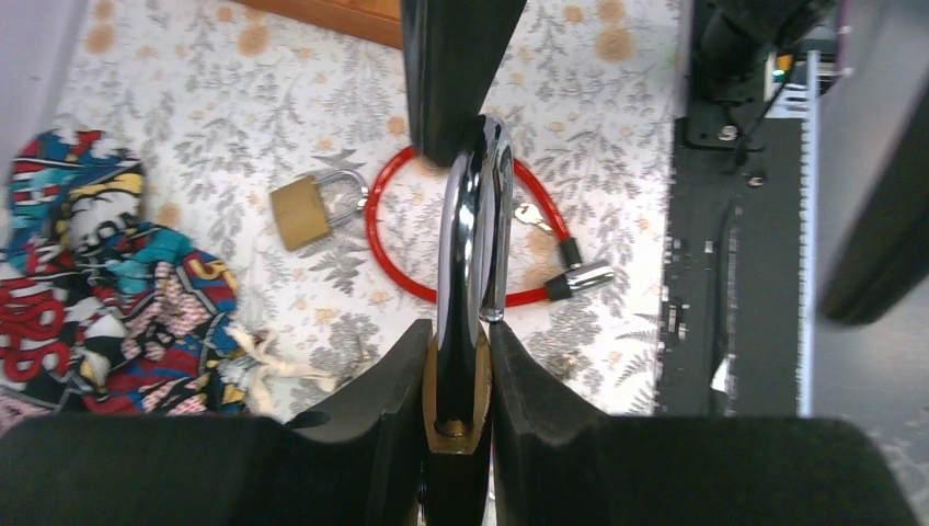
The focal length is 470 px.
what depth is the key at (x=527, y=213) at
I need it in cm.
46.2 centimetres.

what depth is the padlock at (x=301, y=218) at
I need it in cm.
47.5 centimetres.

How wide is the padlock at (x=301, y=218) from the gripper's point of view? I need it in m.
0.061 metres.

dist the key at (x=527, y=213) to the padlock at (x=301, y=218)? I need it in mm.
226 millimetres.

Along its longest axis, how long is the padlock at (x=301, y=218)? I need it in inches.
3.8 inches.

